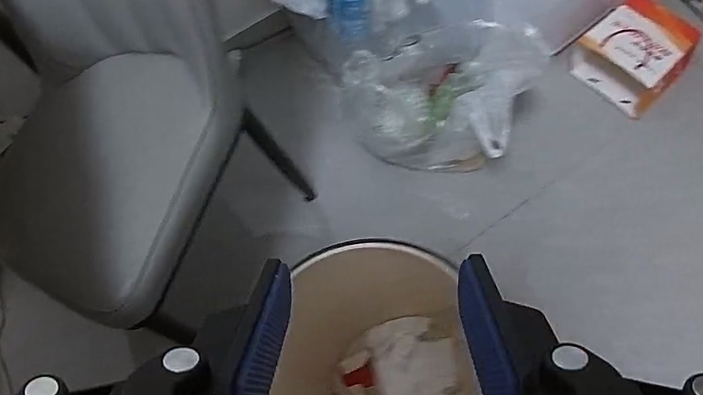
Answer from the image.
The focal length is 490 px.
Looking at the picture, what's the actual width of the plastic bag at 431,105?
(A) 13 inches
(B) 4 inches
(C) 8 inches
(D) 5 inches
(A)

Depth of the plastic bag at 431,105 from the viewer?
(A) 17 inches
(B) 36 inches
(B)

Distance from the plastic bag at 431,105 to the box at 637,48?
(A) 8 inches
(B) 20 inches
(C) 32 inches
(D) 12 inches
(B)

